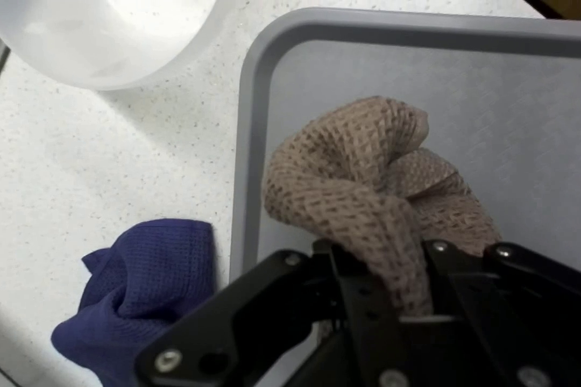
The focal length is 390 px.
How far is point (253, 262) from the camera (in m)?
0.349
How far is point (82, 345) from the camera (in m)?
0.338
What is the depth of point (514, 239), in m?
0.296
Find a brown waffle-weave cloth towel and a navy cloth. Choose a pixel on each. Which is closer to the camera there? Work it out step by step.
Brown waffle-weave cloth towel: pixel (358, 173), depth ≈ 14.3 cm
Navy cloth: pixel (150, 284), depth ≈ 31.7 cm
Depths: 14.3 < 31.7
Closer to the camera: brown waffle-weave cloth towel
